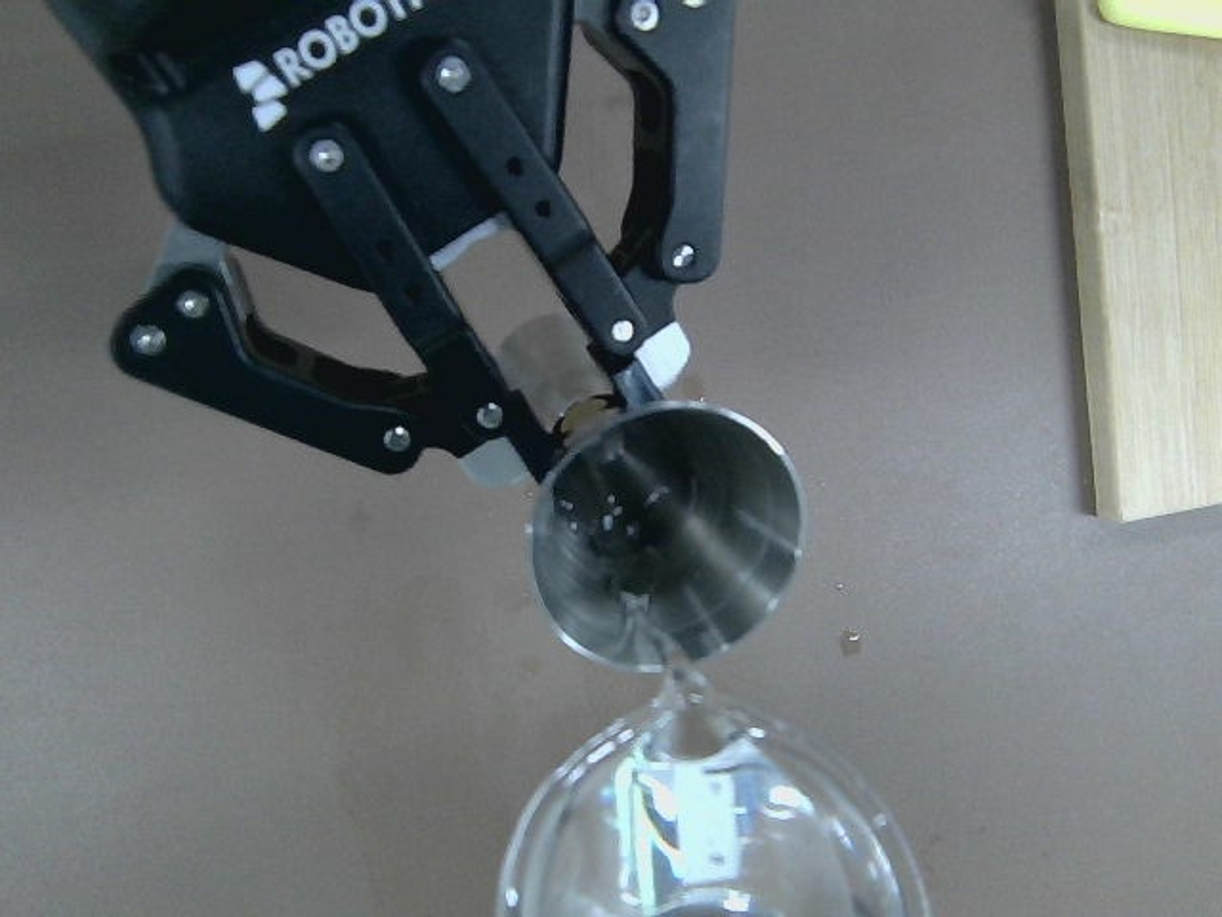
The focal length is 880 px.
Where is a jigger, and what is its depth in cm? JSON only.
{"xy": [669, 514], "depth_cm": 17.2}
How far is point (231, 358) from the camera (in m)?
0.159
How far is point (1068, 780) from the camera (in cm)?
45.5
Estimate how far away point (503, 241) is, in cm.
38.1
